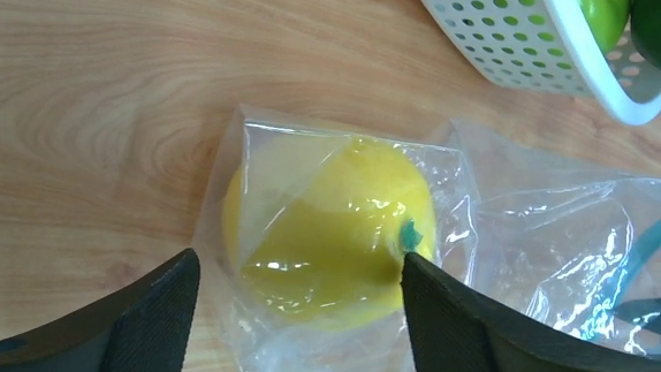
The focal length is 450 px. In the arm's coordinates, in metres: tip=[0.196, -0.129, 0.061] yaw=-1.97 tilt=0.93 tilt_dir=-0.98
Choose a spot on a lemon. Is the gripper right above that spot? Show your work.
Lemon: at (324, 226)
Where the gripper would land: (299, 265)
Gap right in the image ≈ 0.005 m
Gap up in the image ≈ 0.014 m
Image right, in the arm's axes = (cos(yaw), sin(yaw)) = (cos(-1.97), sin(-1.97)) = (-0.389, -0.921)
Image up, in the arm's axes = (-sin(yaw), cos(yaw)) = (0.921, -0.389)
Move = gap right × image right + gap up × image up = 0.005 × (-0.389, -0.921) + 0.014 × (0.921, -0.389) = (0.011, -0.010) m
New position = tip + move = (0.196, -0.129) + (0.011, -0.010) = (0.207, -0.139) m
Length of the move = √(0.011² + (-0.010)²) = 0.015 m
Lined up (within 0.02 m)? 0.015 < 0.02, so yes
